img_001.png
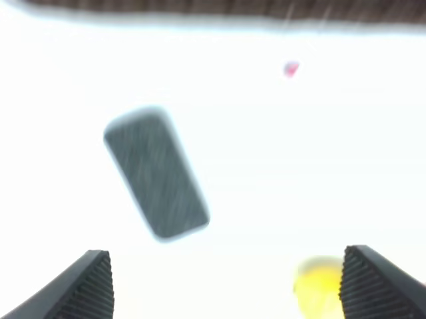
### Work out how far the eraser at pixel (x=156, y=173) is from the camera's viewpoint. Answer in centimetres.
30.9 centimeters

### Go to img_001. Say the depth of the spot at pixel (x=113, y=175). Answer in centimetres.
30.3 centimeters

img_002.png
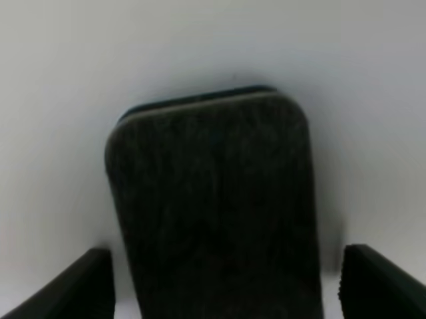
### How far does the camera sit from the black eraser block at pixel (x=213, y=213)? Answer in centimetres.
10.5 centimeters

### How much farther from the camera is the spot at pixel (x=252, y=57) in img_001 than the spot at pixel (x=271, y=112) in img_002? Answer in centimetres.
19.5 centimeters

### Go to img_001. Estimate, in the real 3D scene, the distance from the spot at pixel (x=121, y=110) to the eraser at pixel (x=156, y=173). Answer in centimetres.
5.4 centimeters

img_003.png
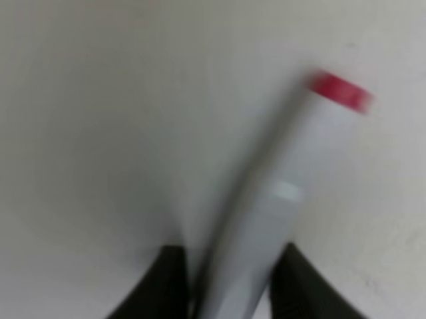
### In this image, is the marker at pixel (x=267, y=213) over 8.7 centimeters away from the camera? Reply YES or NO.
YES

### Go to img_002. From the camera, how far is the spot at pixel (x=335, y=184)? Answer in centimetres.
12.3 centimeters

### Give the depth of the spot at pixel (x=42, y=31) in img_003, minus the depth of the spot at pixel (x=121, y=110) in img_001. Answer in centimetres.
-18.6 centimeters

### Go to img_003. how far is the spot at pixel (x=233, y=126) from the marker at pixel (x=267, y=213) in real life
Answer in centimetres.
2.6 centimeters

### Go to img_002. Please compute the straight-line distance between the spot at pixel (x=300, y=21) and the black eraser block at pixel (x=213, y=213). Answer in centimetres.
5.6 centimeters

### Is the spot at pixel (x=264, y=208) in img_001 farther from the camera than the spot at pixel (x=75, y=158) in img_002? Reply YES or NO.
YES

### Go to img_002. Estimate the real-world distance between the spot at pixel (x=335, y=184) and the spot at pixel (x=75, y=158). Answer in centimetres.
7.7 centimeters

